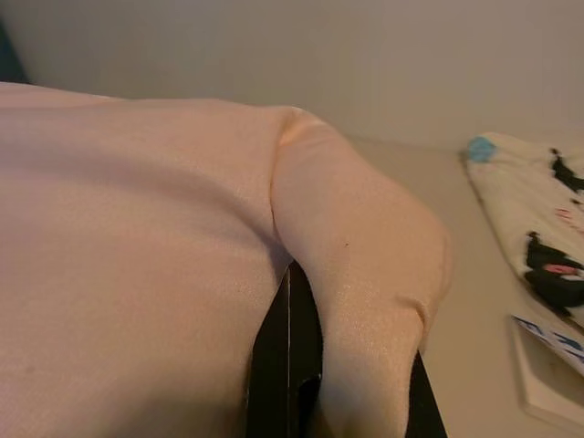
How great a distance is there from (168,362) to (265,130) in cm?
8.2

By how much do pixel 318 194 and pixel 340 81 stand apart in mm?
852

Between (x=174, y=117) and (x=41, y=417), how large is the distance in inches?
3.63

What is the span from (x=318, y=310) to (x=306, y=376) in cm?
1.4

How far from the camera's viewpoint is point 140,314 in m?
0.09

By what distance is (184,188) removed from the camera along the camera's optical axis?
0.12 meters

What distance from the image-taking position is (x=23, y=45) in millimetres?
935

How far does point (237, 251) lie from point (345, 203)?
0.04 m

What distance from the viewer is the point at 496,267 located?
62.0cm

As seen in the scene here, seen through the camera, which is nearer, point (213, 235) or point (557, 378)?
point (213, 235)

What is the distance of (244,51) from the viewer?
0.88 m

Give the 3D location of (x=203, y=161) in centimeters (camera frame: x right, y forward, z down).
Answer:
(-2.8, 11.7, -1.6)

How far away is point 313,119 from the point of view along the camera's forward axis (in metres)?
0.14

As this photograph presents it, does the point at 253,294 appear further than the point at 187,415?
Yes

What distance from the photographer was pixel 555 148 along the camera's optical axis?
0.87m

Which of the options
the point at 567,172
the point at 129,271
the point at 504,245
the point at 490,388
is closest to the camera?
the point at 129,271

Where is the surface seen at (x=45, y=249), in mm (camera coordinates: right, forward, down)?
(-67, 100, 10)

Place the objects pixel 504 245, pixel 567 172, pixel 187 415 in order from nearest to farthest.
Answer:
pixel 187 415 < pixel 504 245 < pixel 567 172

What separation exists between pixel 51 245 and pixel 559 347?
58.5 centimetres

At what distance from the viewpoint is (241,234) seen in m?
0.11

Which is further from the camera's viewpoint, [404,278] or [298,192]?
[298,192]

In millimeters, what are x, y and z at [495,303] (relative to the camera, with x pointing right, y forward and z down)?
(310, 557, 138)

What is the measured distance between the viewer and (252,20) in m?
0.84
